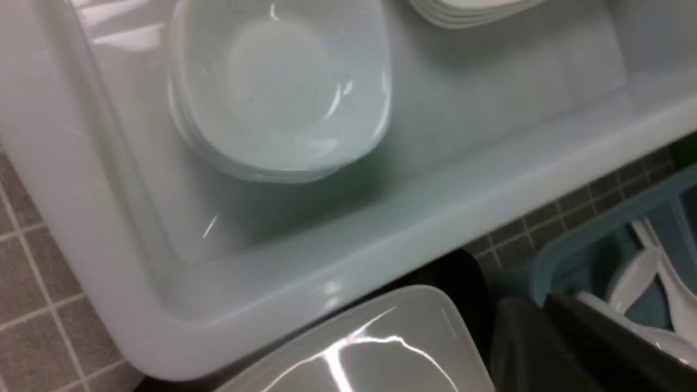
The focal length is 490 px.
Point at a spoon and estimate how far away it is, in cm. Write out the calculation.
Pixel: (637, 273)
Edges: (610, 306), (657, 248)
Size in pixels = sqrt((657 - 610)^2 + (306 - 248)^2) = 75 px
Real size ≈ 6.5 cm
Distance = focal length * real size / size in pixels = 490 * 6.5 / 75 = 42.5 cm
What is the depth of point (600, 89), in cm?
45.8
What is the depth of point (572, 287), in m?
0.436
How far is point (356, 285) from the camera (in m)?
0.221
